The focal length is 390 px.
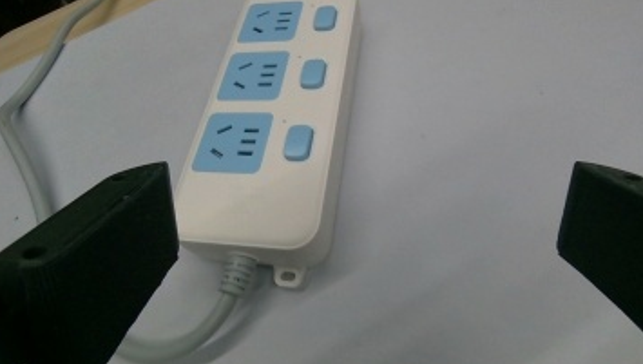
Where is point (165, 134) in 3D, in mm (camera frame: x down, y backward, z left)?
(-29, -239, 94)

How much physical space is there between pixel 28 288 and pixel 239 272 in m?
0.11

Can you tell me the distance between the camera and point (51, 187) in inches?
9.32

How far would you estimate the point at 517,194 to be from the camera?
0.580 ft

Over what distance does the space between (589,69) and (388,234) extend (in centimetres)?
14.2

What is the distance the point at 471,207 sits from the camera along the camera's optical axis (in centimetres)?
17.8

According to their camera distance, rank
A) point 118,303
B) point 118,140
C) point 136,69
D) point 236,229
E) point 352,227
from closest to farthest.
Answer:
point 118,303, point 236,229, point 352,227, point 118,140, point 136,69

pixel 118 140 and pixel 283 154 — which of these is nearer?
pixel 283 154

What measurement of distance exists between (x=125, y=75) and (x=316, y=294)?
20.7 centimetres

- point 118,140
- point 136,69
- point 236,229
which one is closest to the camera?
point 236,229

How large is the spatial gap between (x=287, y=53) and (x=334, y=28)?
0.03m

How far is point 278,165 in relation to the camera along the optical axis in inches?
6.93

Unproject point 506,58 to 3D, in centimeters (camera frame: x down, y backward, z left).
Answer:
(-7.0, -21.5, -10.5)

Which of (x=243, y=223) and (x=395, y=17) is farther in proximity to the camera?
(x=395, y=17)

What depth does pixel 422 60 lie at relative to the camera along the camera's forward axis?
0.742ft

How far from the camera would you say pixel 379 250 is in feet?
0.58

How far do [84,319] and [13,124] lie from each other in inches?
10.82

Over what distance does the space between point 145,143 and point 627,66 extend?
273 mm

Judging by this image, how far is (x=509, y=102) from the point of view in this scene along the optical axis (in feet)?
0.66

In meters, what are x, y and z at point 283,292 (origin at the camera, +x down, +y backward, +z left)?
(0.049, -0.178, 0.017)

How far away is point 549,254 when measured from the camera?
16.2 centimetres

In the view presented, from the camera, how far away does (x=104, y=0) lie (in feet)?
1.14

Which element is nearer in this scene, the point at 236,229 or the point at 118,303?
the point at 118,303
